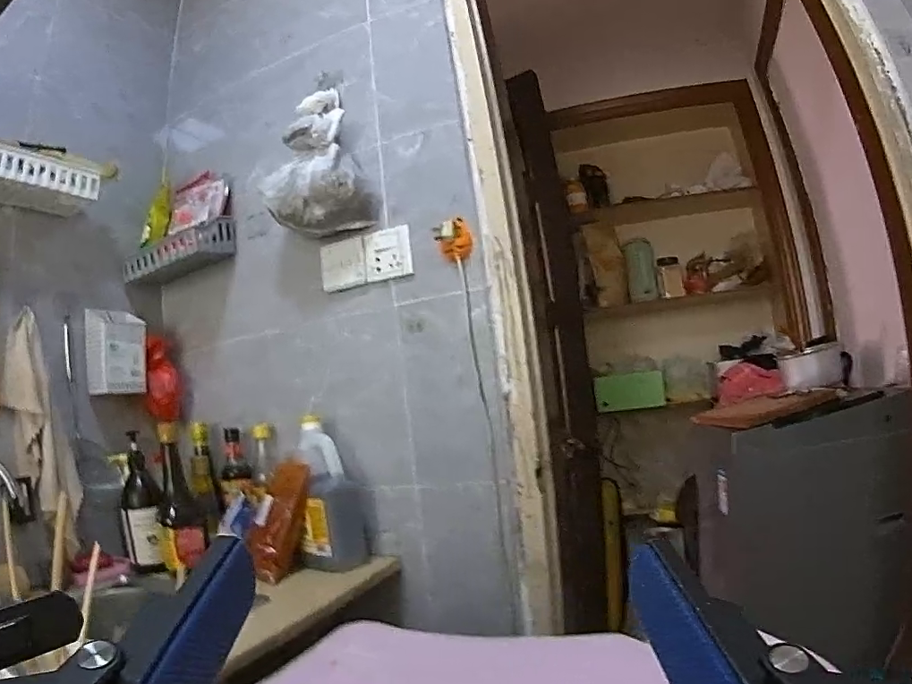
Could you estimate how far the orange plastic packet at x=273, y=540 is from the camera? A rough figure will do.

82 cm

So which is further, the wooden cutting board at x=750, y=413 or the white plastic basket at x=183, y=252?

the wooden cutting board

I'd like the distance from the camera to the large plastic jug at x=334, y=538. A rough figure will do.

84 cm

